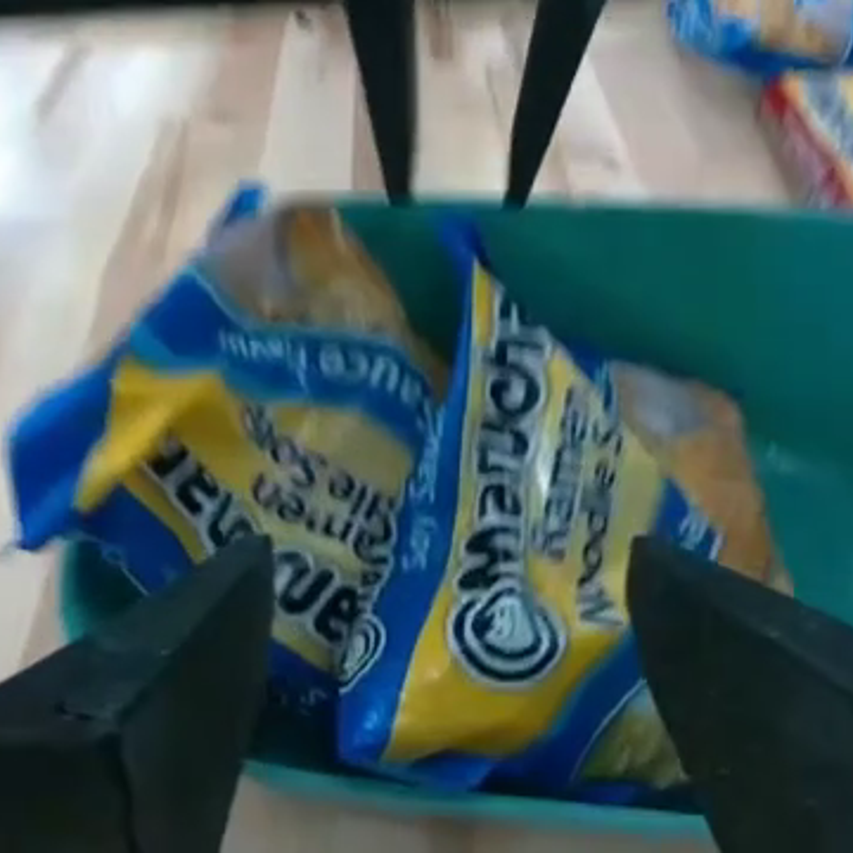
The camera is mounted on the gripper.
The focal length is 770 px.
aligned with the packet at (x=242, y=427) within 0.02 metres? no
